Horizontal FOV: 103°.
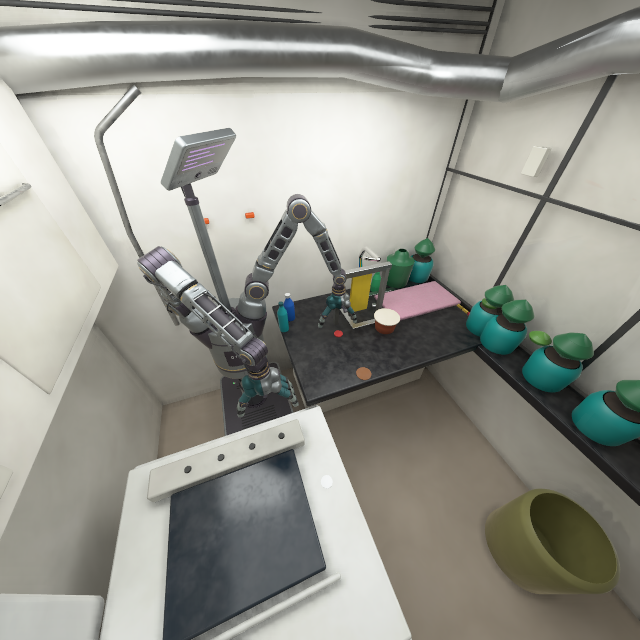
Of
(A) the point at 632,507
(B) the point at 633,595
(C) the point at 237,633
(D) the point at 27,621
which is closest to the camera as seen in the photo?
(D) the point at 27,621

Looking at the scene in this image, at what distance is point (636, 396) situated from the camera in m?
1.06

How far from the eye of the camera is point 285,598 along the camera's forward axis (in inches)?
34.21

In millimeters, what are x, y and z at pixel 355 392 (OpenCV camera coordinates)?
(320, 654, 2289)

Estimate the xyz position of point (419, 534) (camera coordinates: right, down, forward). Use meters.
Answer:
(0.661, 1.424, 1.684)

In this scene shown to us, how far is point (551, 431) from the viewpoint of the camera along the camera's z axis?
1615 millimetres

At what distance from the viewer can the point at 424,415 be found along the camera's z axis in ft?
7.54

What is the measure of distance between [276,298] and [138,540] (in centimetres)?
153.1

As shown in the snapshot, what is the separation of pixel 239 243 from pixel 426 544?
231.3 cm

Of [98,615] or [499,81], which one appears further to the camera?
[499,81]

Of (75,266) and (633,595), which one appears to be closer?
(75,266)

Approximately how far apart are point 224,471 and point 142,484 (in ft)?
1.22

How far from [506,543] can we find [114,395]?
2.58 metres

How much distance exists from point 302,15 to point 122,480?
2.64 meters

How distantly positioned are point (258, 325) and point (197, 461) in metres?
0.73

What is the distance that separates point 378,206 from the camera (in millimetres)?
1858

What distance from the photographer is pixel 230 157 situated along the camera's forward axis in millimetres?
1366

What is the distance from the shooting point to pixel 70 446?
4.069 ft

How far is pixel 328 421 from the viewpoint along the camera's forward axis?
7.422 ft

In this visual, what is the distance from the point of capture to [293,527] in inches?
38.84

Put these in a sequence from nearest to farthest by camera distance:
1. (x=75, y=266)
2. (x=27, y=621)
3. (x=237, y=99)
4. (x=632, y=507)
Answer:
(x=27, y=621)
(x=75, y=266)
(x=237, y=99)
(x=632, y=507)

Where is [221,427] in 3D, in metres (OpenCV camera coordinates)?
(-0.865, 0.944, 2.227)

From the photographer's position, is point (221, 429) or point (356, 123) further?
point (221, 429)
